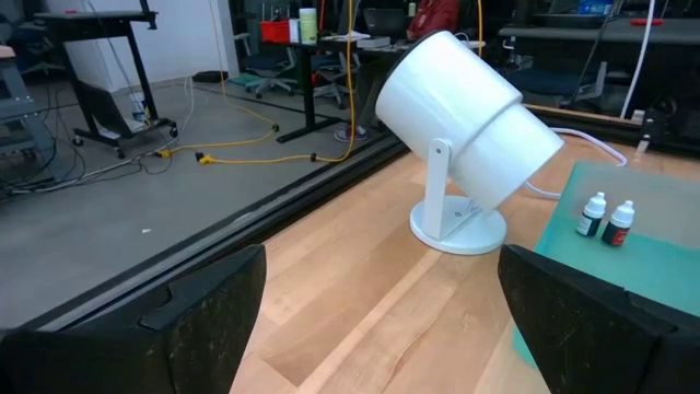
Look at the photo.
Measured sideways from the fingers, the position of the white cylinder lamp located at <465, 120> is 8.4 cm to the right.
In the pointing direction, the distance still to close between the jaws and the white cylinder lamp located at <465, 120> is 20.6 cm.
